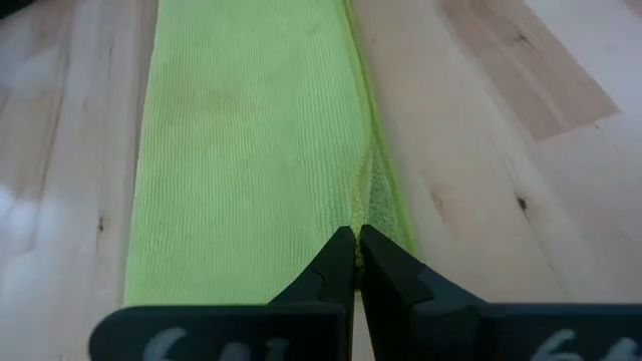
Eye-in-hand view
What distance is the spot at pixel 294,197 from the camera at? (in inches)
6.5in.

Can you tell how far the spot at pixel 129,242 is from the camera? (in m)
0.183m.

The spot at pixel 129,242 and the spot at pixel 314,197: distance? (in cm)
11.1cm.

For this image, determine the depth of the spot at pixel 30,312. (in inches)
7.4in.

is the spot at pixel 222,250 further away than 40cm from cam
No.

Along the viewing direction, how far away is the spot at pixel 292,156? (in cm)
17.3cm.

